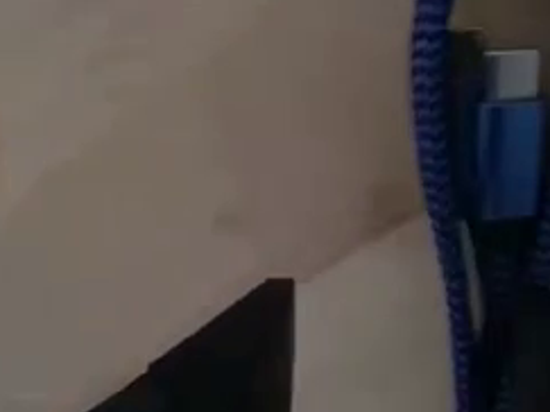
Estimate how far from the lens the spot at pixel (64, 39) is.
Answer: 14.4 centimetres.
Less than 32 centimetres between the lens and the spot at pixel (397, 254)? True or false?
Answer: True.
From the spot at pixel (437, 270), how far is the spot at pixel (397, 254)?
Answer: 0.8 centimetres.
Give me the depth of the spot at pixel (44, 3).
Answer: 14.3 centimetres.
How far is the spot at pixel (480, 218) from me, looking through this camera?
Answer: 11.0 centimetres.
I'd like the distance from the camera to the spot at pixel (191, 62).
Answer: 13.4 centimetres.
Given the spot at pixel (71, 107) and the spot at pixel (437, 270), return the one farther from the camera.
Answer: The spot at pixel (71, 107).
